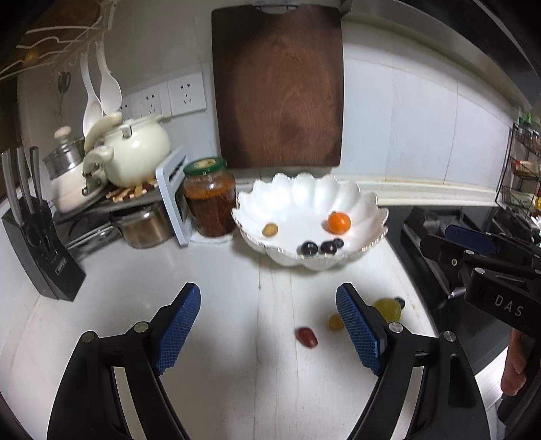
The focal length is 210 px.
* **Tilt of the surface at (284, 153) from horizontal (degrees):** 88
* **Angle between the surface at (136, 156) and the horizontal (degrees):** 86
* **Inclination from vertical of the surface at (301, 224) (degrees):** 88
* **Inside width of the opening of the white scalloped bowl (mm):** 270
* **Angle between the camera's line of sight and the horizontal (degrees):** 34
